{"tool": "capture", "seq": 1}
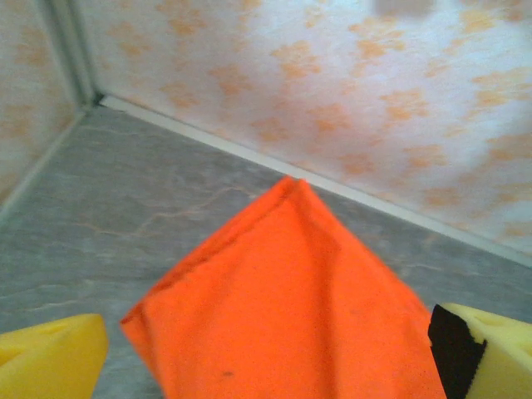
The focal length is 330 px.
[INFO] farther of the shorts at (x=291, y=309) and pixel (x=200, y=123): pixel (x=200, y=123)
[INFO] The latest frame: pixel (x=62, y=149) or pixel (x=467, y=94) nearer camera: pixel (x=467, y=94)
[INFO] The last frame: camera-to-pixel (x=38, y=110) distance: 0.442m
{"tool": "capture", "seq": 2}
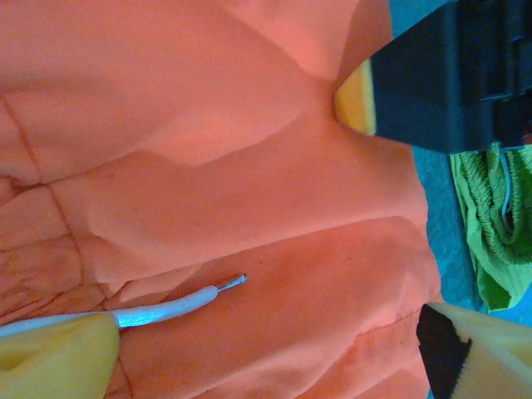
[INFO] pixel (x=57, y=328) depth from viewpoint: 0.082m
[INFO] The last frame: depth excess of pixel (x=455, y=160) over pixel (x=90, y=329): 0.234m
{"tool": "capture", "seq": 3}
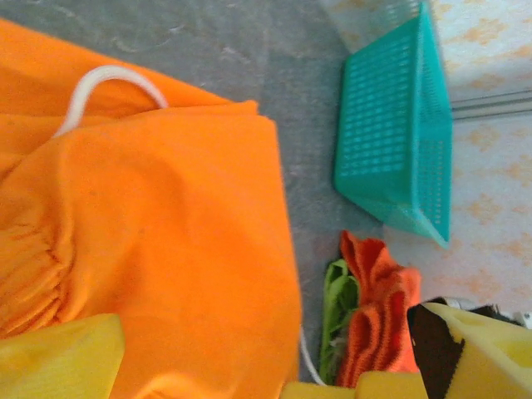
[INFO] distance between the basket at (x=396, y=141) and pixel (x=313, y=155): 0.092m
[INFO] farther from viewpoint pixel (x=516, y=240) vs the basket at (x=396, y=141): pixel (x=516, y=240)
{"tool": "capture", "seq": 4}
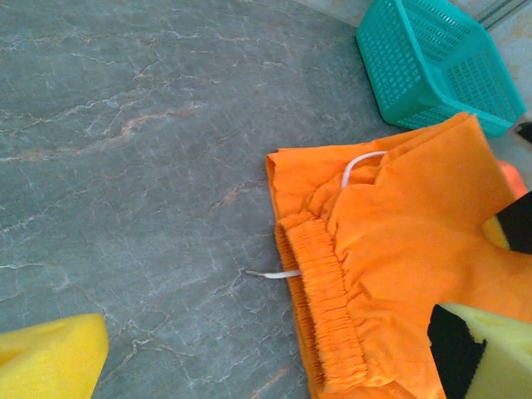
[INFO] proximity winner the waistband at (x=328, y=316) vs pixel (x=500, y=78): the waistband at (x=328, y=316)
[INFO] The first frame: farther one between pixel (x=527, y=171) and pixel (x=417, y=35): pixel (x=527, y=171)
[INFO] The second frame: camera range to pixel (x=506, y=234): 0.346m
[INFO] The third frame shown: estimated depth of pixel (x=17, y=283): 0.131m
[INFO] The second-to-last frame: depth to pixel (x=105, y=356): 0.085m
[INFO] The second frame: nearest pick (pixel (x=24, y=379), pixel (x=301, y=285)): pixel (x=24, y=379)
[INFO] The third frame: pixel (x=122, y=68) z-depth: 0.172m
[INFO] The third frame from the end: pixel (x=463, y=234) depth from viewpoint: 0.321m
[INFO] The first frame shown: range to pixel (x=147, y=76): 0.467m
